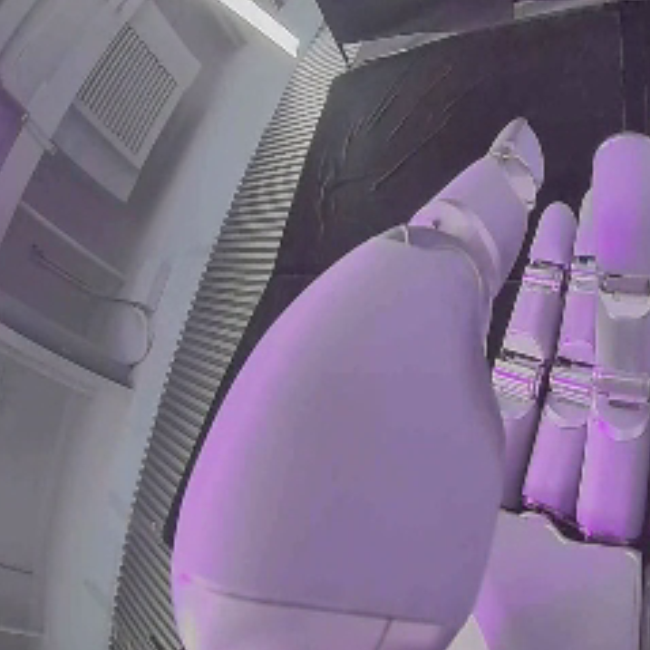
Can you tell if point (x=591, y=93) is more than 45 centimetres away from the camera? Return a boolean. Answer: true
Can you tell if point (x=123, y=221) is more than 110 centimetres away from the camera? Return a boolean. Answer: true
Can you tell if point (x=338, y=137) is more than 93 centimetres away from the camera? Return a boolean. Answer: true
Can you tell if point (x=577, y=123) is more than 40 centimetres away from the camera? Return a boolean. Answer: true
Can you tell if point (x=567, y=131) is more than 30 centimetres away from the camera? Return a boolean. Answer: true
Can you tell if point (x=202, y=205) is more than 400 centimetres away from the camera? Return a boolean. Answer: false
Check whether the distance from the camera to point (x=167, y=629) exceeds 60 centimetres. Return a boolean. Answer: true
